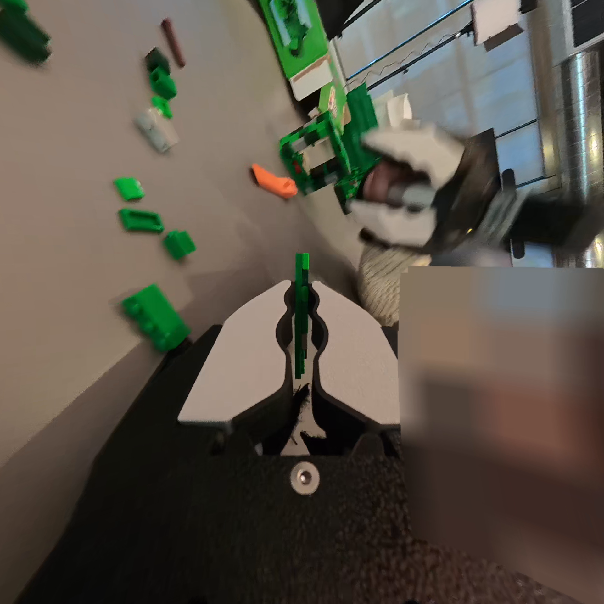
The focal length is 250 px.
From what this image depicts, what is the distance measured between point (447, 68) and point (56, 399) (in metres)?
4.77

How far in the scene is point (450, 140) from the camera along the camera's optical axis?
18.2 centimetres

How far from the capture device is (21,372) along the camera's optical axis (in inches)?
2.54

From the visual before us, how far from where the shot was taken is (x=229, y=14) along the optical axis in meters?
0.27

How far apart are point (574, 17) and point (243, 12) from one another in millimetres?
3792

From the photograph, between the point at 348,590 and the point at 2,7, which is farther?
the point at 2,7

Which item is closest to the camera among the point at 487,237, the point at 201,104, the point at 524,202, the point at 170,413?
the point at 170,413

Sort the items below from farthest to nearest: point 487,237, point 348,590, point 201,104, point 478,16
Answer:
point 478,16 → point 487,237 → point 201,104 → point 348,590

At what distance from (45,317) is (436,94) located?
4.69m

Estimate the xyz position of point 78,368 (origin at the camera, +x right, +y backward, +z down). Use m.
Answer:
(-0.066, -0.075, 0.020)

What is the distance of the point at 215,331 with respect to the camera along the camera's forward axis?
93 mm

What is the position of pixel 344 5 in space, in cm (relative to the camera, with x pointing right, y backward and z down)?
(22.8, -134.4, -157.2)

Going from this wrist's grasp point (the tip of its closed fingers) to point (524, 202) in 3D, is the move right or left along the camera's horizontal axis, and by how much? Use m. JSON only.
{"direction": "right", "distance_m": 0.176}

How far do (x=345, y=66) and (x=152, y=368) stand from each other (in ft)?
15.65

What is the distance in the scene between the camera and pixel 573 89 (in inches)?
98.46

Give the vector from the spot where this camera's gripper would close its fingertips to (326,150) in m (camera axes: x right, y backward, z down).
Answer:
(0.058, -0.462, -0.352)

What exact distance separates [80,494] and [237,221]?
15.2 centimetres

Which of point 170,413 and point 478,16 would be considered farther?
point 478,16

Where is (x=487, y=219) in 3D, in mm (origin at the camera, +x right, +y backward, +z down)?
(167, -227, -74)

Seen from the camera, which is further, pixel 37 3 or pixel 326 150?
pixel 326 150

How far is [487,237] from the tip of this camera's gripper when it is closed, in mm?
190

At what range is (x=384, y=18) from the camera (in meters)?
3.19

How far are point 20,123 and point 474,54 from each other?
4.81m

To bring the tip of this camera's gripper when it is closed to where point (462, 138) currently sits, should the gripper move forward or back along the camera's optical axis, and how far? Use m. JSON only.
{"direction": "forward", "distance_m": 0.043}

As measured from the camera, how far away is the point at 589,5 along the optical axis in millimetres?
2182

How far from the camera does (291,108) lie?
403 mm

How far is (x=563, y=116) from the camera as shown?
8.744ft
